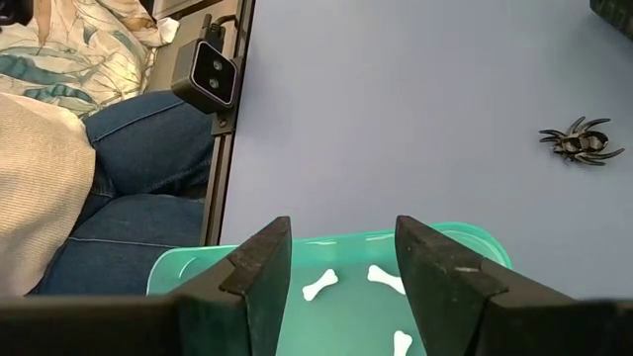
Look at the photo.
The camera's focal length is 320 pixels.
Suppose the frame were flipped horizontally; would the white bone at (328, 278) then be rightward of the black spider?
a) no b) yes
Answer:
b
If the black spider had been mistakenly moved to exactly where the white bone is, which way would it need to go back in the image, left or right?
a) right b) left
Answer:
a
